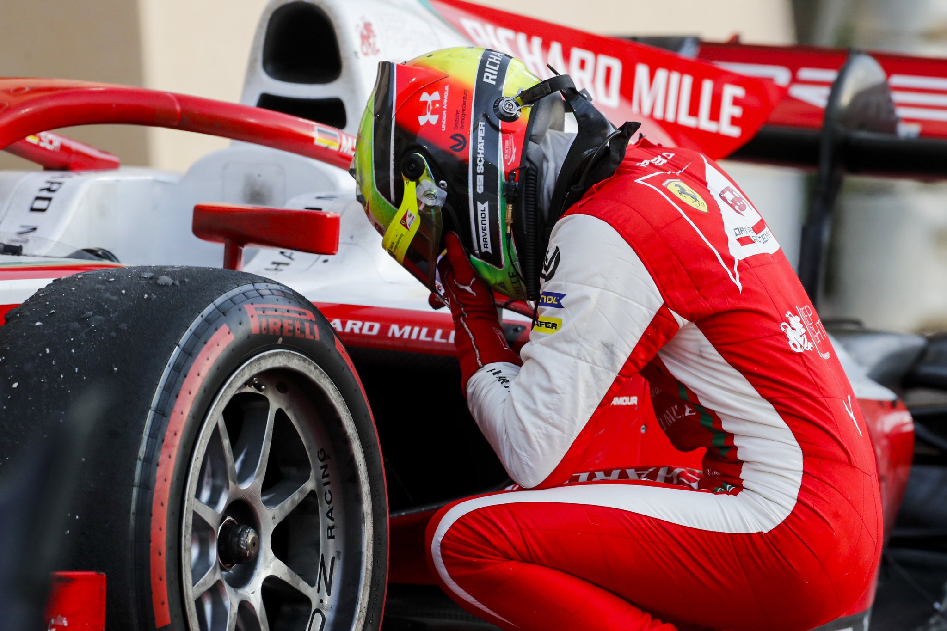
width across the driver's helmet at pixel (449, 159) (meters) = 0.21
farther object (the wheel spoke at pixel (265, 448) | the air intake vent at pixel (307, 108)) = air intake vent
the driver's helmet at pixel (449, 159) distance from viewpoint (meters) = 1.84
